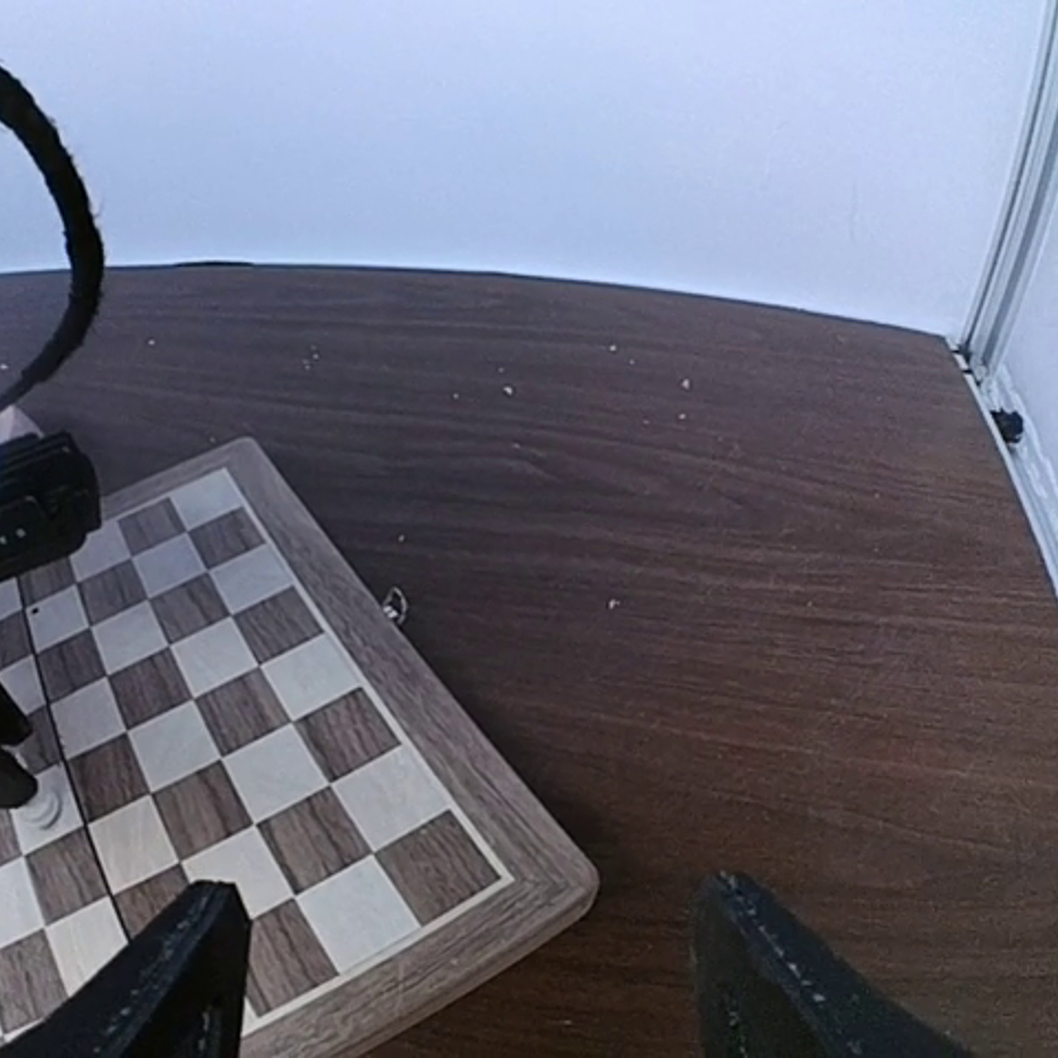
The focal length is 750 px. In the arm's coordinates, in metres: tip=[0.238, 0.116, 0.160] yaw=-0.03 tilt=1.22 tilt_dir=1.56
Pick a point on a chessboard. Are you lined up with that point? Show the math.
Chessboard: at (243, 728)
Where the gripper would land if it went straight down: (493, 1046)
Offset right in the image ≈ -0.089 m
Offset up in the image ≈ 0.109 m
Image right, in the arm's axes = (cos(yaw), sin(yaw)) = (cos(-0.03), sin(-0.03)) = (1.000, -0.030)
Image up, in the arm's axes = (-sin(yaw), cos(yaw)) = (0.030, 1.000)
Move = offset right * image right + offset up * image up = -0.089 * (1.000, -0.030) + 0.109 * (0.030, 1.000) = (-0.086, 0.112) m
Goal = tip + move = (0.238, 0.116) + (-0.086, 0.112) = (0.152, 0.228) m
Distance to move = sqrt((-0.086)^2 + 0.112^2) = 0.141 m
Lined up (within 0.02 m)? 0.141 >= 0.02, so no
